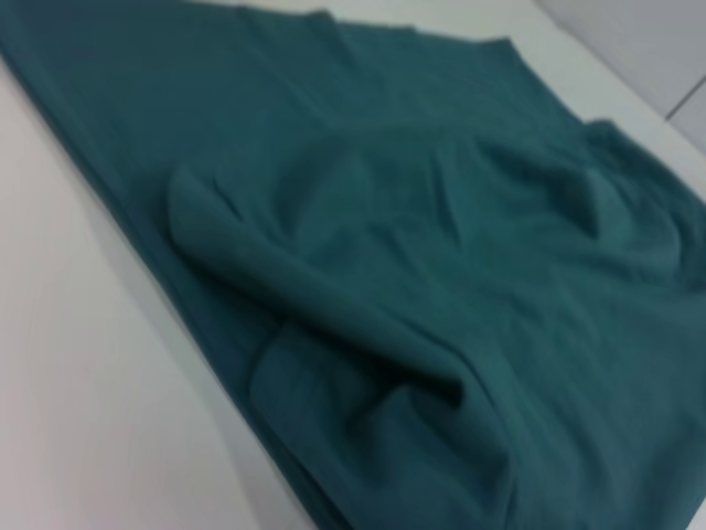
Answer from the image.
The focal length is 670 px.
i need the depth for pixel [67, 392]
roughly 21.6 cm
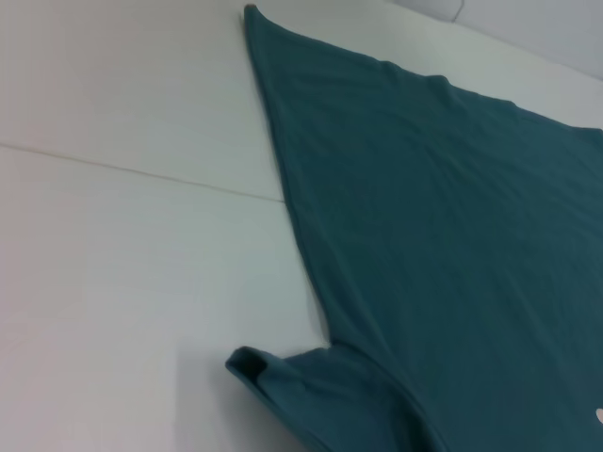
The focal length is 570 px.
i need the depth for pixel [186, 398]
roughly 25.5 cm
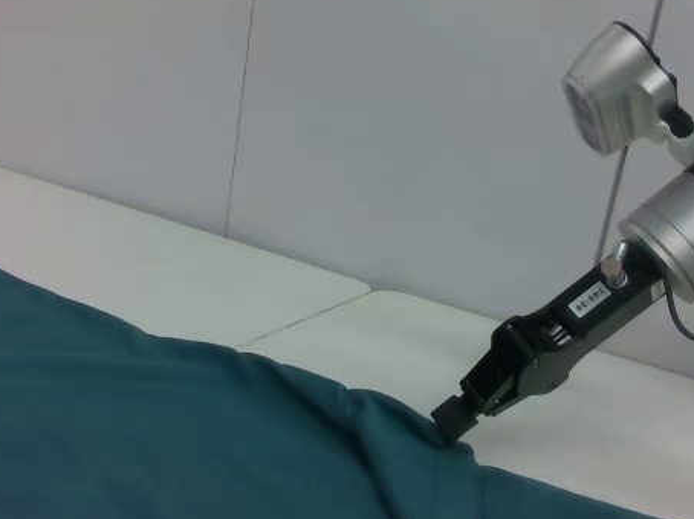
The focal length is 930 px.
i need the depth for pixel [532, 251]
roughly 86.0 cm
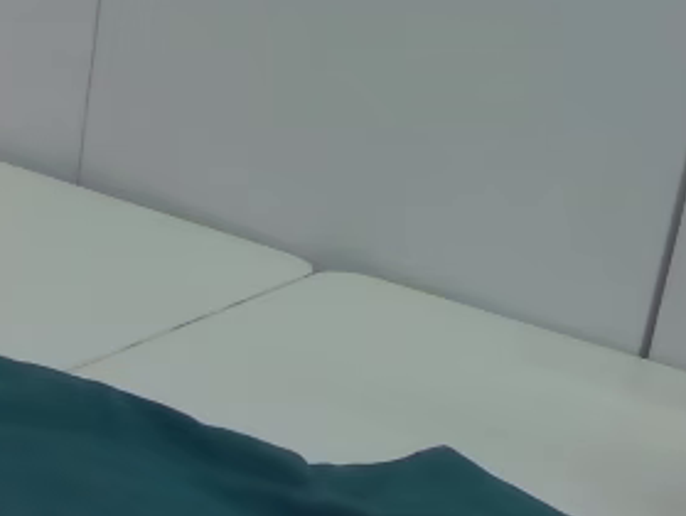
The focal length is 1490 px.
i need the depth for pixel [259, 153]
roughly 93.5 cm
